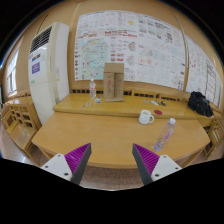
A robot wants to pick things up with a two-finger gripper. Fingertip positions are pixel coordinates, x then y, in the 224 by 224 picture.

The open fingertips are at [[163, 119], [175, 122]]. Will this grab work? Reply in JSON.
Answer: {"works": false, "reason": "misses"}

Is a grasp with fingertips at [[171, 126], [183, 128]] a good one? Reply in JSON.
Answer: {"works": false, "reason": "finger_hits_object"}

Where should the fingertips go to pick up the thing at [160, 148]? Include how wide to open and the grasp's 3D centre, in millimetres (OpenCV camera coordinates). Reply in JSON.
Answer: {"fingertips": [[164, 123], [177, 126]], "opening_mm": 83, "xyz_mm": [300, 66, 366]}

